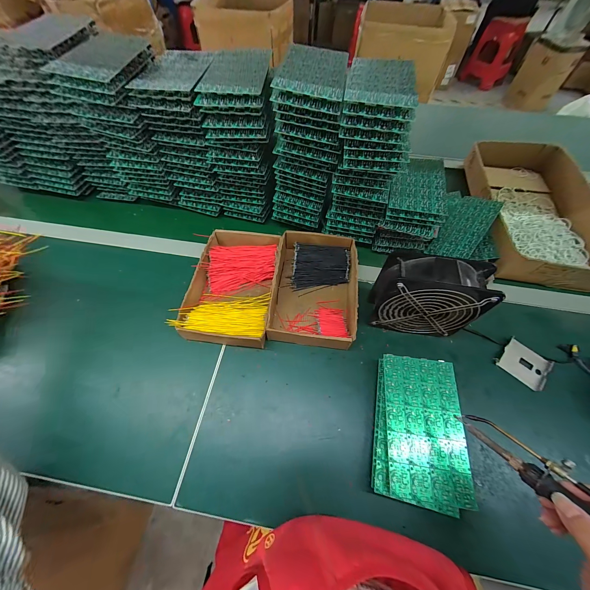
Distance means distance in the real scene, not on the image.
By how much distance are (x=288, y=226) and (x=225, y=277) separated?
0.687 ft

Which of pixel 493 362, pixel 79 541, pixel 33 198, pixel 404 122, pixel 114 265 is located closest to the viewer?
pixel 404 122

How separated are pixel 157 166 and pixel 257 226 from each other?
24.3 cm

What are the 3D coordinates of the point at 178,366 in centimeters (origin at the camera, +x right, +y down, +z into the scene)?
(-19.9, 12.3, 42.9)

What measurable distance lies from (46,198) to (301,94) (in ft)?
2.450

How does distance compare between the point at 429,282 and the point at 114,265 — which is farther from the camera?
the point at 114,265

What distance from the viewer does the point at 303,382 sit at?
0.410 metres

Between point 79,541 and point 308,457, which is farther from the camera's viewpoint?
point 79,541

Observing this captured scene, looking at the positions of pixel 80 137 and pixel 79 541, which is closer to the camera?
pixel 80 137

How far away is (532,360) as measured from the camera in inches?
17.18

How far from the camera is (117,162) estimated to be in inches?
20.76

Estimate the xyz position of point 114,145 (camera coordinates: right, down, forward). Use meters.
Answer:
(-0.367, -0.305, 0.510)

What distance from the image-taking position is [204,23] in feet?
5.763

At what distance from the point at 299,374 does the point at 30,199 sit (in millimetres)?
885

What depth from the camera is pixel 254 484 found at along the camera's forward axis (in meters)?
0.345

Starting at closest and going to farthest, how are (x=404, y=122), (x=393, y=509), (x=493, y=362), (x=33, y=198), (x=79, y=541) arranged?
1. (x=393, y=509)
2. (x=404, y=122)
3. (x=493, y=362)
4. (x=79, y=541)
5. (x=33, y=198)

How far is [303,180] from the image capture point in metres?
0.495

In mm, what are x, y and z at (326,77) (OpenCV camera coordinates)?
(51, -350, 401)

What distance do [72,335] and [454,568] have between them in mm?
646

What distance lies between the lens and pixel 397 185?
0.517 meters

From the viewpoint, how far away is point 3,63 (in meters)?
0.431

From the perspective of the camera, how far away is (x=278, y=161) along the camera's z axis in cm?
47.5

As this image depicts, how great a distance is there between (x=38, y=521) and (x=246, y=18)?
272.2cm
